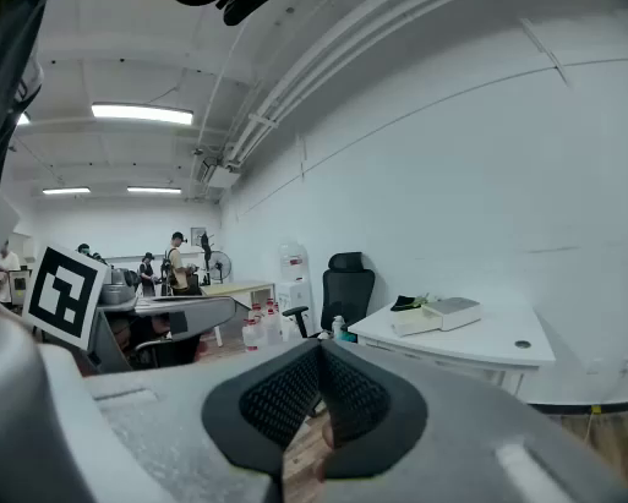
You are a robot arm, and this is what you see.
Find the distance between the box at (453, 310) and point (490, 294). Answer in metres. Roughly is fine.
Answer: 0.36 metres
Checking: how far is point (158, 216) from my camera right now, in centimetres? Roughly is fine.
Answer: 391 centimetres
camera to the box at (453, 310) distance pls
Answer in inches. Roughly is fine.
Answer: 31 inches
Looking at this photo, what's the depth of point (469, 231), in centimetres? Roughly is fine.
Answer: 94 centimetres
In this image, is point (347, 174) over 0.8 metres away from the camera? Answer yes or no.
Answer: yes
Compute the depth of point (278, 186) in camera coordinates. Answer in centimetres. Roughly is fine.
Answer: 256 centimetres
